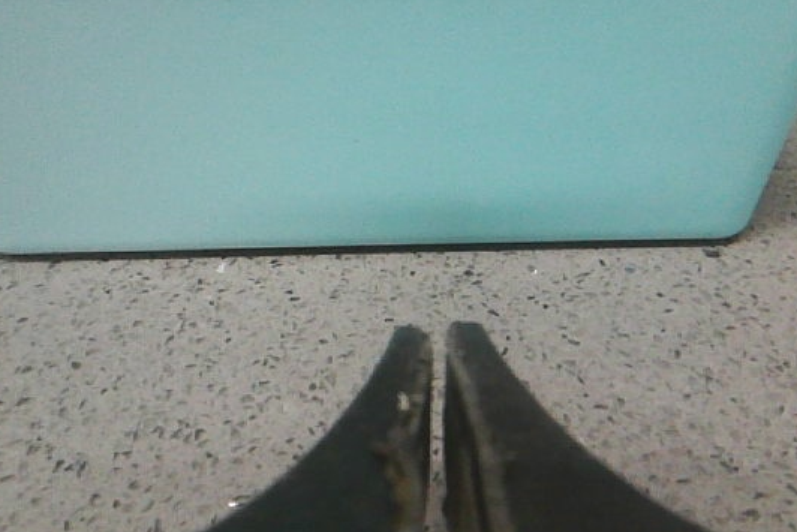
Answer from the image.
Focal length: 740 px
Is the box seen at 262,60 leftward or rightward of the gripper? Use a full sentence.
Answer: The side of the gripper that the box seen at 262,60 is on is the left.
By how much should the gripper move forward to bring its tips level with the box seen at 262,60? Use a full sentence.
Answer: Along the tool axis, the box seen at 262,60 sits beyond the tool tip by 77 mm.
vertical offset, wrist-cam image, gripper line to the box seen at 262,60
Use a full sentence.
Answer: In the wrist view, the vertical jog that puts the tool tip in line with the box seen at 262,60 is 43 mm up.
